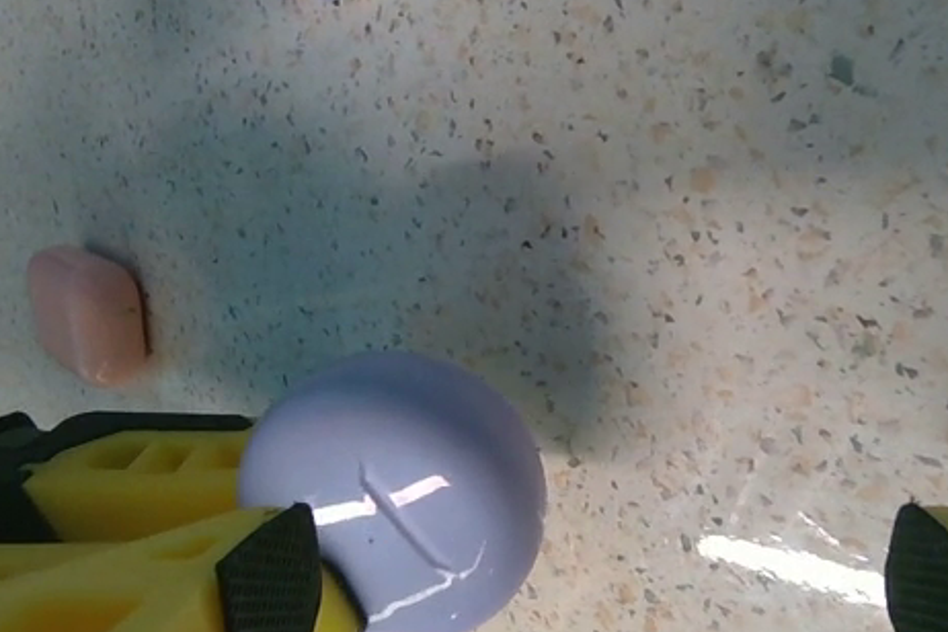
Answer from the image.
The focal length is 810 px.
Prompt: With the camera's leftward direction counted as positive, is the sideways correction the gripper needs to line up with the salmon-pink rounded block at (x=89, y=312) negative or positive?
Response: Positive

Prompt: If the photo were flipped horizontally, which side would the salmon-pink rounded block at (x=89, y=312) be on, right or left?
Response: Right

